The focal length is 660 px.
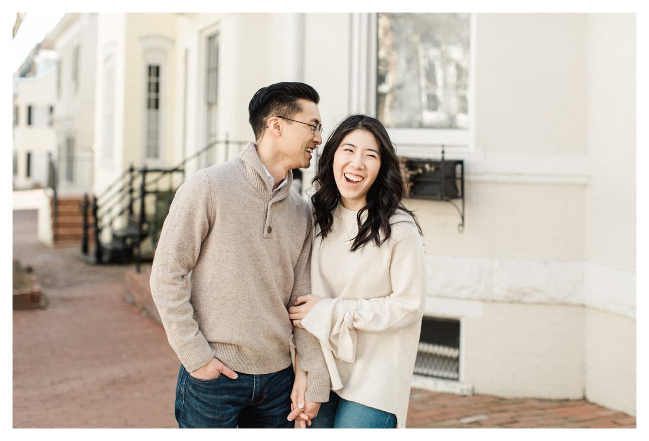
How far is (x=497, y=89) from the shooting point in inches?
207

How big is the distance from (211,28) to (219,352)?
311 inches

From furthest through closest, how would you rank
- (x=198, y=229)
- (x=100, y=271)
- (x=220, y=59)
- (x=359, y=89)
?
(x=100, y=271), (x=220, y=59), (x=359, y=89), (x=198, y=229)

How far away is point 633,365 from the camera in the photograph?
15.6 ft

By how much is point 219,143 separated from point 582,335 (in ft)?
17.8

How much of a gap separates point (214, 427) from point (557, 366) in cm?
354

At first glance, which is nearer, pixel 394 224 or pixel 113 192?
pixel 394 224

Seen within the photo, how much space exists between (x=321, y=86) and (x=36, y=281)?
6006 mm

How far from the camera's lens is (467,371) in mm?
5457

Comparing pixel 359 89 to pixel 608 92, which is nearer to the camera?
pixel 608 92

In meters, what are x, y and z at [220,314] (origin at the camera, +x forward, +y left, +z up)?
(2.52, 0.39, -0.36)

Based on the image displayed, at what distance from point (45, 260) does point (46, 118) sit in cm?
3071

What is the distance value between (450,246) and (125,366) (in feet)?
10.6

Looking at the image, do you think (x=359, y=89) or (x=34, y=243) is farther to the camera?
(x=34, y=243)

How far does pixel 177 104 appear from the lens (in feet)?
38.8

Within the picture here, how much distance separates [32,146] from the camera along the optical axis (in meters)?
40.9

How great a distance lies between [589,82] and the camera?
5148 millimetres

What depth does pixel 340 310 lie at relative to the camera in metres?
2.56

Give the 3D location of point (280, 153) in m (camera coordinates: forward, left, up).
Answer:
(2.70, 0.18, 0.27)

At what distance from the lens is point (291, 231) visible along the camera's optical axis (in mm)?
2646

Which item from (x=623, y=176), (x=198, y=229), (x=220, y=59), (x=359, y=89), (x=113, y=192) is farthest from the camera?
(x=113, y=192)

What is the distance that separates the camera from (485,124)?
5.31 metres

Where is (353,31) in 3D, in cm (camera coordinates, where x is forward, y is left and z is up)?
(588, -26, 168)
